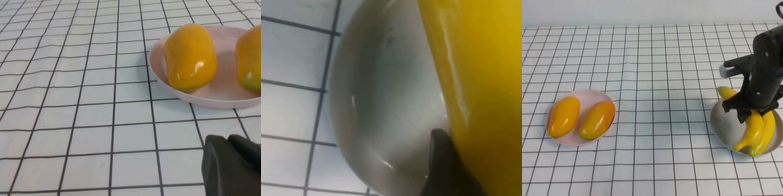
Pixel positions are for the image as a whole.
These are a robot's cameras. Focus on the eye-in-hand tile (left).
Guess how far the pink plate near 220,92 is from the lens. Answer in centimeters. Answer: It's 31.5 cm away.
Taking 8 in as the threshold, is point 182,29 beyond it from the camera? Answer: yes
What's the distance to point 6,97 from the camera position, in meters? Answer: It's about 0.356 m away.
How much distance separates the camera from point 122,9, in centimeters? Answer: Approximately 53.5 cm.
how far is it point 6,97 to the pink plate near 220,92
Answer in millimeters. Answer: About 294 mm apart.
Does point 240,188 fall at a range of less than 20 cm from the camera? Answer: yes
